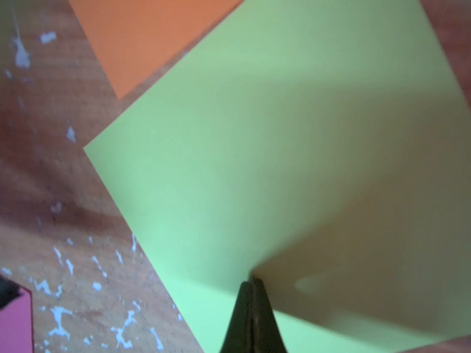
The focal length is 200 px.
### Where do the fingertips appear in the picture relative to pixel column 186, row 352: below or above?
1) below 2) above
2)

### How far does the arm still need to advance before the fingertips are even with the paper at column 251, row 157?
0.019 m

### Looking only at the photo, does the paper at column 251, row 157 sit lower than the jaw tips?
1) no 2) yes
1)

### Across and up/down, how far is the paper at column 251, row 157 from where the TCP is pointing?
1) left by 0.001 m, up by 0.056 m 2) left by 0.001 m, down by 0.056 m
1)

